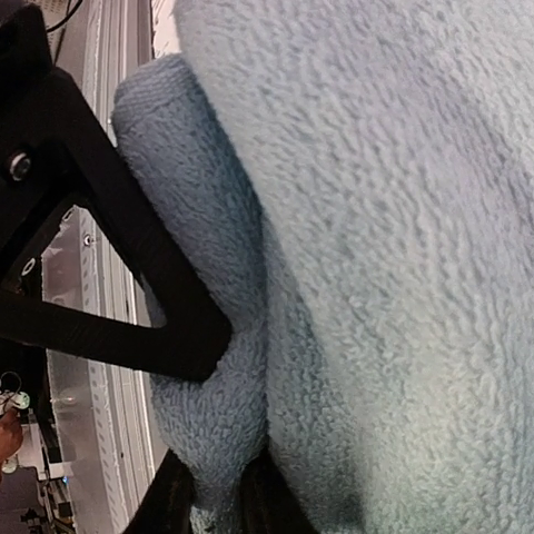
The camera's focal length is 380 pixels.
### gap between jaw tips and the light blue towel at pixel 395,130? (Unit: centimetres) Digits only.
8.8

